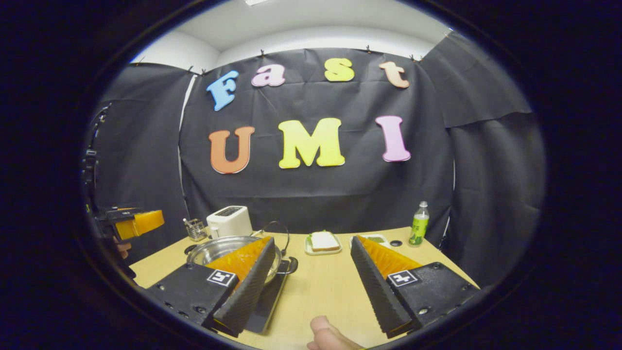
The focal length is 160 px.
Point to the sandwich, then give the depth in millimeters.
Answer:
(323, 241), 586 millimeters

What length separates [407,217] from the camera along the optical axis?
818mm

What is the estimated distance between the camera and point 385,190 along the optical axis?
82.3 cm

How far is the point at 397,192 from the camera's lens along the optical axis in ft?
2.68

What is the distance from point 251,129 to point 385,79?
3.155ft

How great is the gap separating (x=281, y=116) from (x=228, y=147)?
380mm

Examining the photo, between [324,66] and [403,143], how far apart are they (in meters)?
0.79

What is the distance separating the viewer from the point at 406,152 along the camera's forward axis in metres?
0.78

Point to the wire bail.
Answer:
[287,236]

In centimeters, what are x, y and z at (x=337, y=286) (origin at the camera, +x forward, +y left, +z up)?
(35.4, -7.6, -35.9)

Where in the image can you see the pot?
(218, 250)

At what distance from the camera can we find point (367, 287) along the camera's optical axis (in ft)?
0.27

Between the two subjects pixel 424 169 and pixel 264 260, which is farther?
pixel 424 169

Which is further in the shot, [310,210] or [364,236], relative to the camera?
[310,210]

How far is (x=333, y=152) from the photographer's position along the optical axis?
85.3 centimetres

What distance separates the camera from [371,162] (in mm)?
820

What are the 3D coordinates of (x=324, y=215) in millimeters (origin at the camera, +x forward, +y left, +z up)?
(859, -71, -236)

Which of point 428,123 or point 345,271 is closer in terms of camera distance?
point 345,271

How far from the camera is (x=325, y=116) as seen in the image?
84.7 cm

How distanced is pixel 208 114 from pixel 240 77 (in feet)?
1.30
